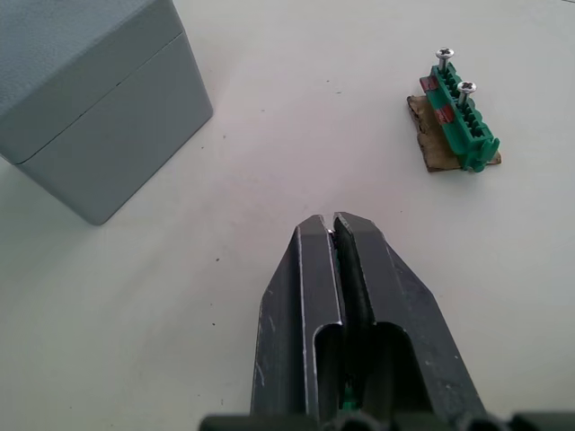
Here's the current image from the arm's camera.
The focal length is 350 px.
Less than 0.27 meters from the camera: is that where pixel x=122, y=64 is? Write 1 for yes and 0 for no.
1
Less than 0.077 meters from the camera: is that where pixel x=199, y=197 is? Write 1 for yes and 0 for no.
0
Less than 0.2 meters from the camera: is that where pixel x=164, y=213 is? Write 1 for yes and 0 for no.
1
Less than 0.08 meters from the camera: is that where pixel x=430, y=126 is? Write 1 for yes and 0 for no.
0
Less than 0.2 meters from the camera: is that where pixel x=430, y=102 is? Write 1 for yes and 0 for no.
1
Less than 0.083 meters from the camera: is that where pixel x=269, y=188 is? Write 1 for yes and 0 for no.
0
